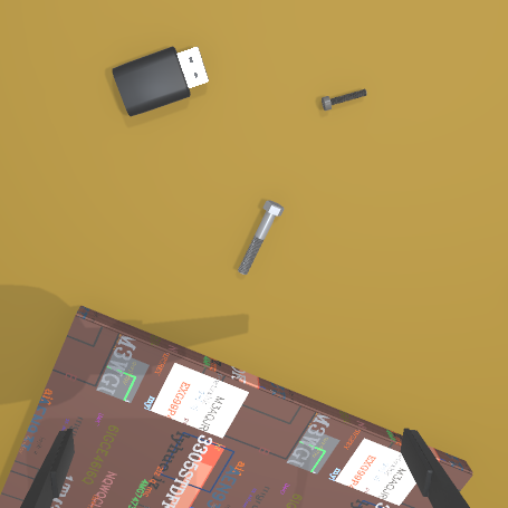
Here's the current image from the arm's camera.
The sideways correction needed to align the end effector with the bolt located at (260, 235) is 1.4 centimetres to the right.
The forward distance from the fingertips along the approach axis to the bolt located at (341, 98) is 8.7 centimetres.
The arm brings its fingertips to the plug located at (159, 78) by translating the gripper 2.9 centimetres to the left, 10.7 centimetres up and 8.2 centimetres forward.
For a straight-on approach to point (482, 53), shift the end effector 10.4 centimetres to the right and 11.7 centimetres up.
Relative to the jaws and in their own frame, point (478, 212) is 11.4 centimetres to the right, 4.9 centimetres up and 9.0 centimetres forward.
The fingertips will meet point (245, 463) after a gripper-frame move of 0.9 centimetres to the right, 8.7 centimetres down and 8.4 centimetres forward.
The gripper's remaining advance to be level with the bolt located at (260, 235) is 8.5 centimetres.
